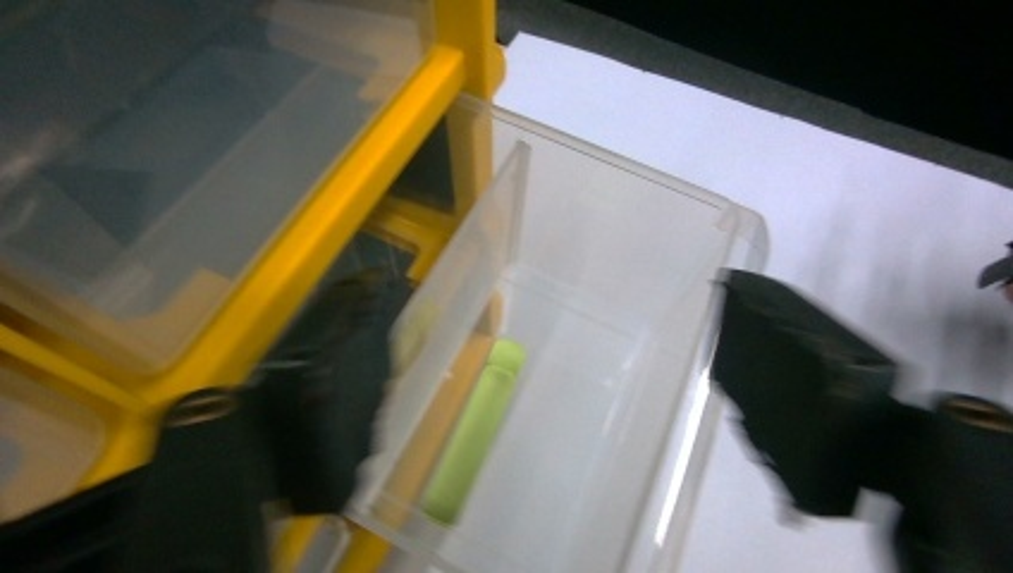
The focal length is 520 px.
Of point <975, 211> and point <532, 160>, point <532, 160> is higher.
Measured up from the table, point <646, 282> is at 15.3 cm.
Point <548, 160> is 18.9 cm above the table.
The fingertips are 21.2 cm off the table.
